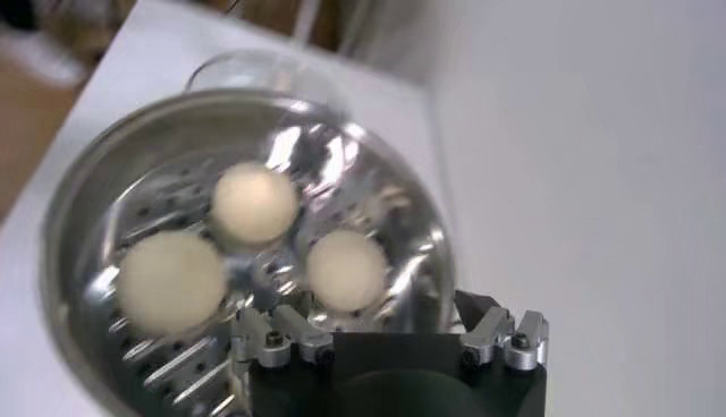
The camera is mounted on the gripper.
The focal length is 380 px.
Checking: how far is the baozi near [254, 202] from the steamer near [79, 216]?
123 mm
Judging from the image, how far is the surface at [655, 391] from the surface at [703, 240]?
141 mm
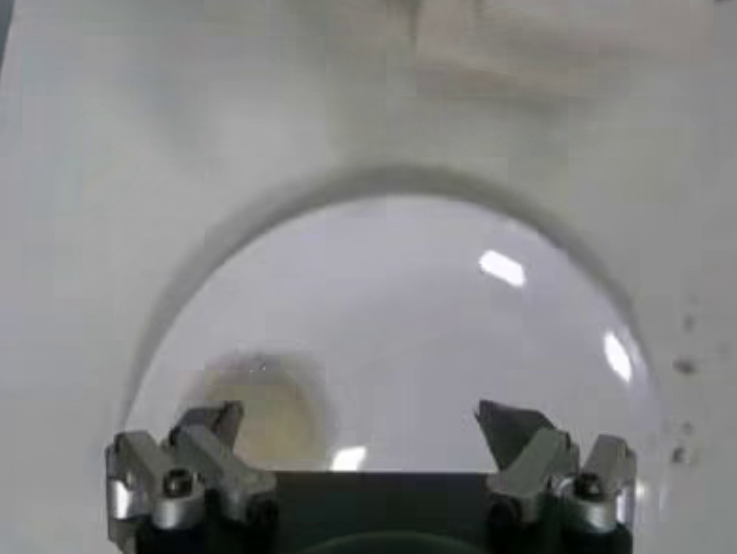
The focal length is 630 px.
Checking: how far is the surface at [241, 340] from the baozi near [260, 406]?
40 mm
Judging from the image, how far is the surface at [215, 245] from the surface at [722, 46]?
370 mm
